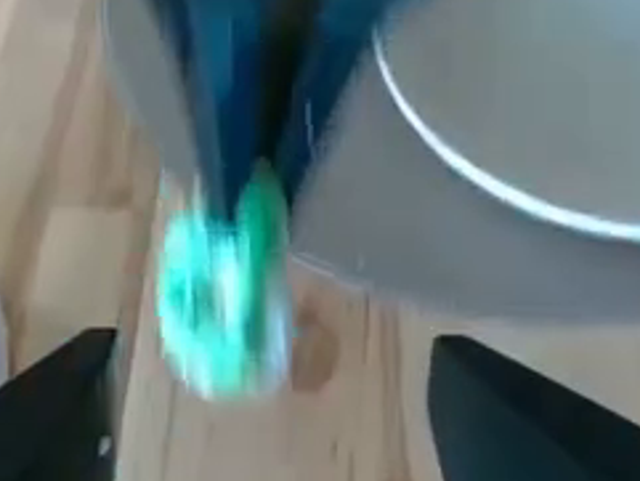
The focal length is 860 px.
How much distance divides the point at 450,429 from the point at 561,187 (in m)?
0.249

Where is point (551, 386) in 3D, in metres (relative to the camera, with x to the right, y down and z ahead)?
(0.024, 0.015, 0.094)

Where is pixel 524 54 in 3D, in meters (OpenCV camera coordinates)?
(0.086, -0.079, 0.378)

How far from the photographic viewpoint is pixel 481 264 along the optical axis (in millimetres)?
335

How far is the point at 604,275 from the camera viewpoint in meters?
0.333

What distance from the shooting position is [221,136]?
0.624 feet

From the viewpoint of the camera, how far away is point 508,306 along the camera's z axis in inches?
12.84

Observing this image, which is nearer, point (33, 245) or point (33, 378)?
point (33, 378)

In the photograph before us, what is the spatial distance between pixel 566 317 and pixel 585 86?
104 mm

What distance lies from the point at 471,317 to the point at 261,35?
172 millimetres

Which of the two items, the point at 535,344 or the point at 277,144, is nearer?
the point at 277,144

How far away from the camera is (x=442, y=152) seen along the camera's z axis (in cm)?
33.3

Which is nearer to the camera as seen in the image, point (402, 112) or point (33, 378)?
point (33, 378)

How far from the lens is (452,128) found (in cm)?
34.4

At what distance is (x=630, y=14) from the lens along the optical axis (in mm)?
390

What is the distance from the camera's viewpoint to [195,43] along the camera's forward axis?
181mm

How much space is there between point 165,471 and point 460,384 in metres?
0.220
